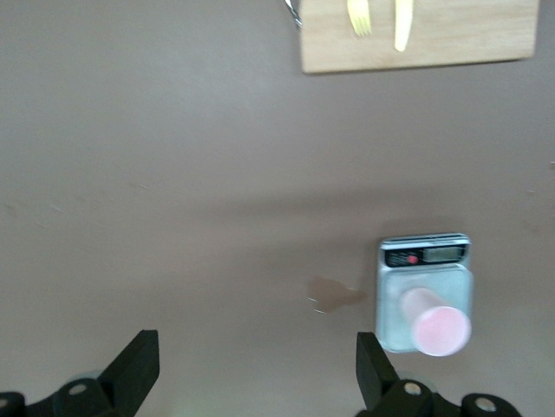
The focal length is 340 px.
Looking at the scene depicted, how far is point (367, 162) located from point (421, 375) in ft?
1.341

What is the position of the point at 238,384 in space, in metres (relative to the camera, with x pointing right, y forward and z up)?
(-0.074, 0.599, -0.308)

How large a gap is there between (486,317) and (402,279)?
0.199 m

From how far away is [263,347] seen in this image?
0.584m

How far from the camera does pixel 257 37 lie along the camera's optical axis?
18.45 inches

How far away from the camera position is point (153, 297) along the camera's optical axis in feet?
1.811

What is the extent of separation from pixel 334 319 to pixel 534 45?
0.518 m

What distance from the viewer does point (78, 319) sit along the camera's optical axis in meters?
0.554

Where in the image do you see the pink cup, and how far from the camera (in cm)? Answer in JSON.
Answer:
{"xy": [438, 327], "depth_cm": 45.1}

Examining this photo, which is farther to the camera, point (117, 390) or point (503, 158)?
point (503, 158)

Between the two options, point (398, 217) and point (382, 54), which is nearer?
point (382, 54)

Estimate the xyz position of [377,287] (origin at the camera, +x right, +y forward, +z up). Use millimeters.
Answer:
(165, 569, -128)

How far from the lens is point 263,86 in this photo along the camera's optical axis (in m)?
0.484

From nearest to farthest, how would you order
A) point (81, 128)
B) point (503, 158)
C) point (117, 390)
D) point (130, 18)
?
point (117, 390) → point (130, 18) → point (81, 128) → point (503, 158)

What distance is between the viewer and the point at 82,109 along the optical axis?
1.572ft

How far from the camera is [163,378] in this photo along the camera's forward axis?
588 millimetres

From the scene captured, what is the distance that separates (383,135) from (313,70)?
0.142m

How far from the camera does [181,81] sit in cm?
47.7
